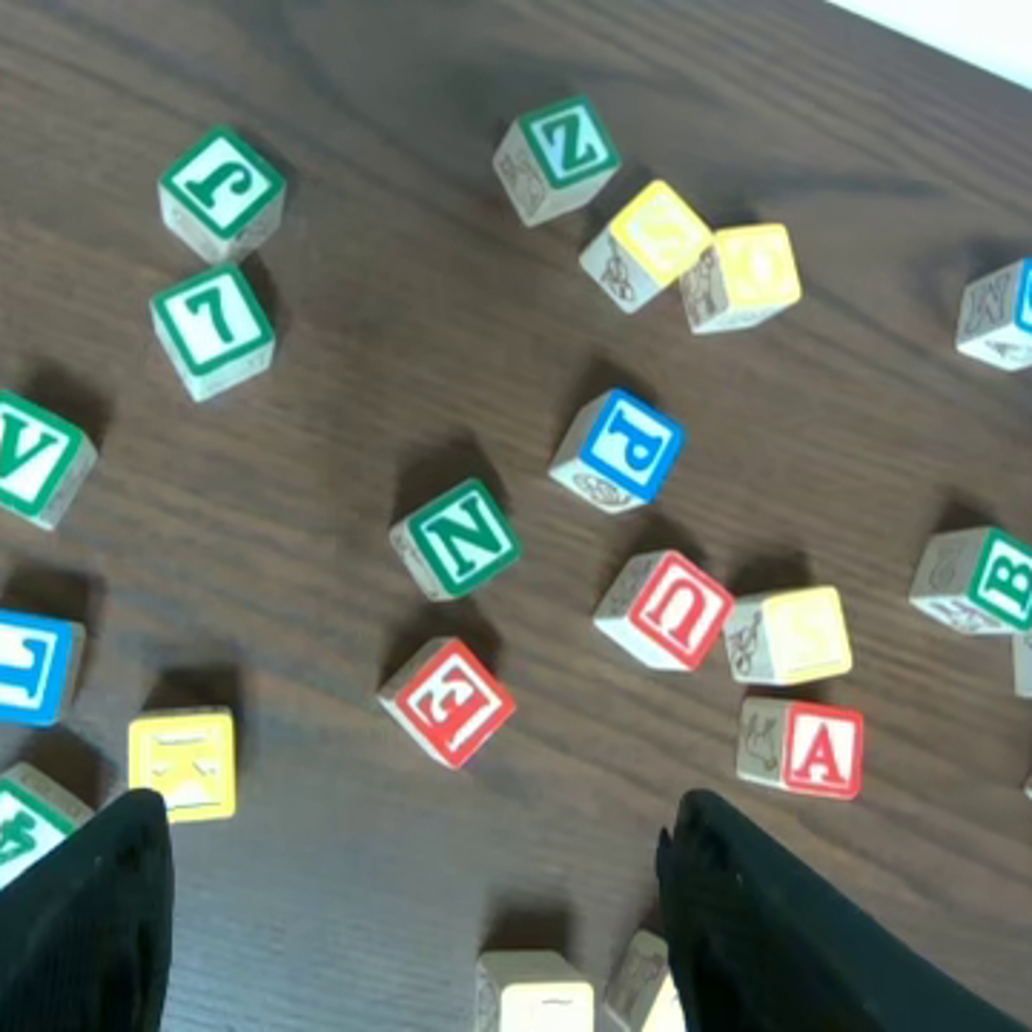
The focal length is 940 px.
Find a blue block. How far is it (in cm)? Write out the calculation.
Location: (18, 649)
Opposite edges: (3, 721), (24, 615)
Size in pixels = sqrt((24 - 3)^2 + (721 - 615)^2) = 108 px
Real size: about 3.1 cm
Depth = focal length * real size / size in pixels = 940 * 3.1 / 108 = 27.0 cm
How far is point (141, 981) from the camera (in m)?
0.086
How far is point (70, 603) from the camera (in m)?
0.301
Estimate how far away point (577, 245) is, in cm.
35.4
